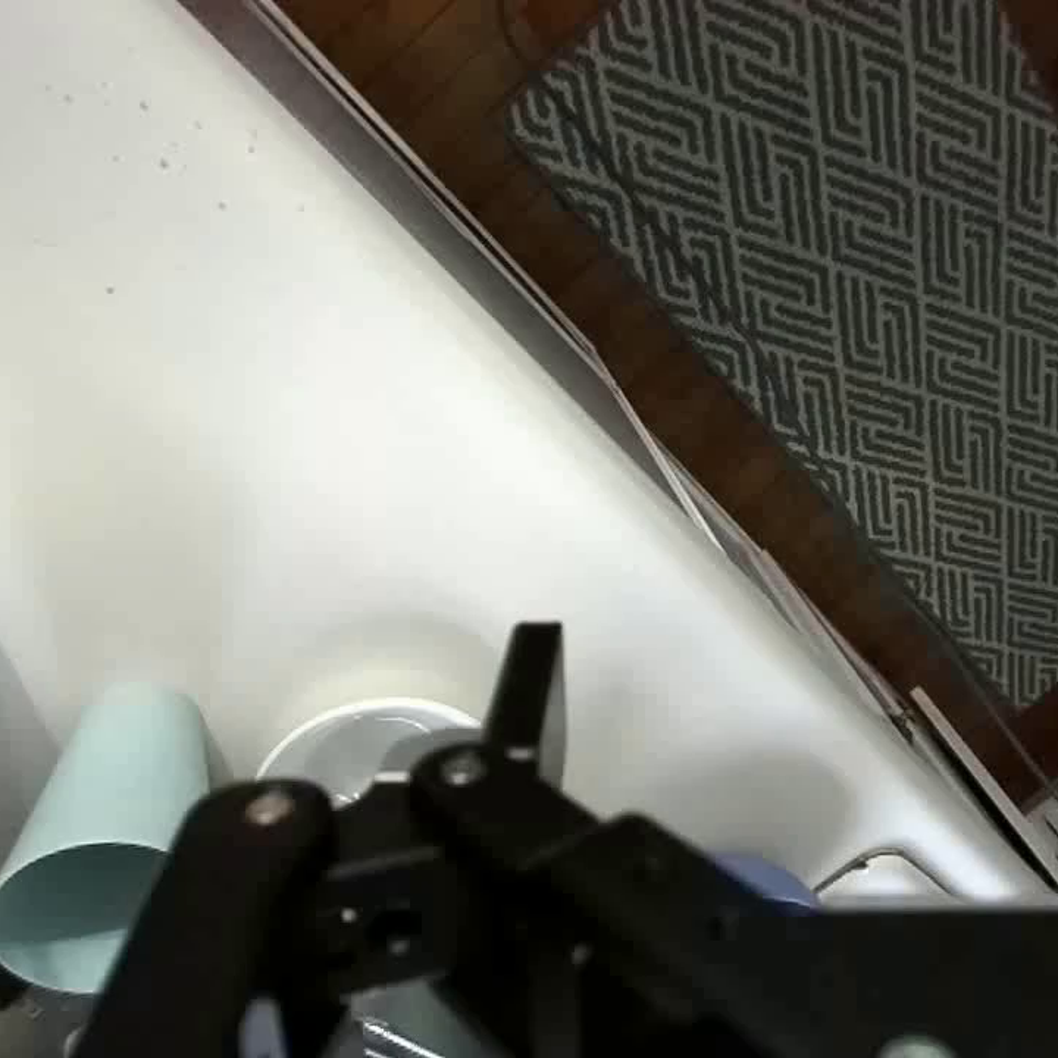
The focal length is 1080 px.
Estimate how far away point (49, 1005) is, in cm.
60.8
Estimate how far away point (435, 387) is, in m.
0.50
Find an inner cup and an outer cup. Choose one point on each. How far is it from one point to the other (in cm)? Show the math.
Inner cup: at (66, 901), depth ≈ 47.9 cm
Outer cup: at (125, 788), depth ≈ 46.2 cm
Gap in the image plane ≈ 6.4 cm
Depth gap = 47.9 - 46.2 = 1.7 cm
Straight-line distance = √(gap in the image plane² + depth gap²) = √(6.4² + 1.7²) = 6.6 cm
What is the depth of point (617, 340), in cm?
150.4
